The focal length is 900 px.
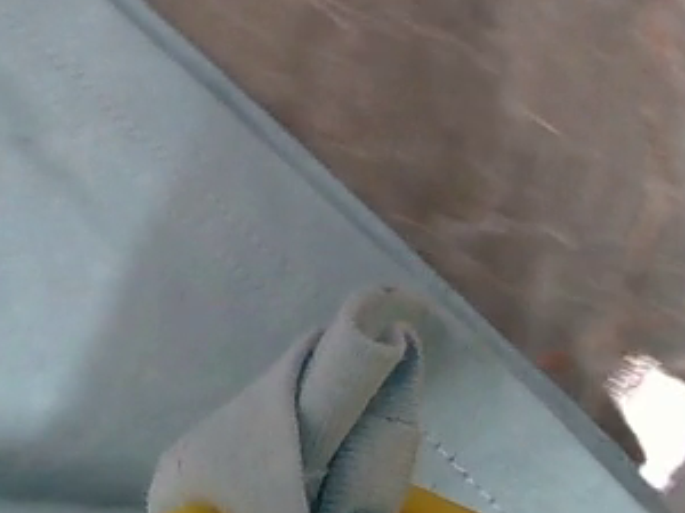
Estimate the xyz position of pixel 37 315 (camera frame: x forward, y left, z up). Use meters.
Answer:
(0.162, 0.055, -0.011)

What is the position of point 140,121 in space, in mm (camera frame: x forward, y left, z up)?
(151, 35, 23)

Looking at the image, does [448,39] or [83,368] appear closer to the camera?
[448,39]

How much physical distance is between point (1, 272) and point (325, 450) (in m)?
0.095

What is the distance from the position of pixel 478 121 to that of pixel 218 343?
60 mm

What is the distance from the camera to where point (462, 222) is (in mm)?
151

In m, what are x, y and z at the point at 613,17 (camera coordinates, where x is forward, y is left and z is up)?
(0.140, -0.043, 0.038)

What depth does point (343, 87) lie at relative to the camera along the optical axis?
0.482 feet

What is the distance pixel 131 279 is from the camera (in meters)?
0.158

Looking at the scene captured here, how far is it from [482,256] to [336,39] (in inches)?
1.73

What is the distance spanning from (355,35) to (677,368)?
78mm

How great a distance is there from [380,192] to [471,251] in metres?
0.018

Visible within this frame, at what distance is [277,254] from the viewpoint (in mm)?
155

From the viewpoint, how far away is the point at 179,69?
0.487 ft

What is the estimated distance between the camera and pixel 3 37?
5.89 inches

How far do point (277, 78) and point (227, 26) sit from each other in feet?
0.040

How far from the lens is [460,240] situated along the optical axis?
0.498ft

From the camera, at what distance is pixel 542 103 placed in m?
0.145

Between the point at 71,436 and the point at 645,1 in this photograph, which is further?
the point at 71,436

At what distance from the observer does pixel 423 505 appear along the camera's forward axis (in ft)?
0.276
